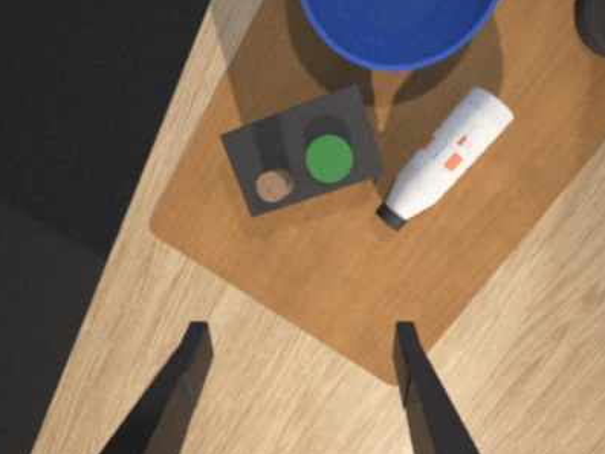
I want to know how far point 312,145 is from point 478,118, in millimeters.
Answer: 139 mm
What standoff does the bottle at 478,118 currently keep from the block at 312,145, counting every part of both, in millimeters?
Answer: 13 mm
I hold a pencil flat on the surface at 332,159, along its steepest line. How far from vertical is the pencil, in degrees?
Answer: 90°
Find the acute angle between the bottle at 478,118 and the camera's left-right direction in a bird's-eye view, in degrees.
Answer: 52°
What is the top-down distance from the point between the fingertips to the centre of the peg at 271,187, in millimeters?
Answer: 65 mm
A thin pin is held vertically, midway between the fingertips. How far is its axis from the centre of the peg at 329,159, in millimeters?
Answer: 63 mm
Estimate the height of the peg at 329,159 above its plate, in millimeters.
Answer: 8 mm
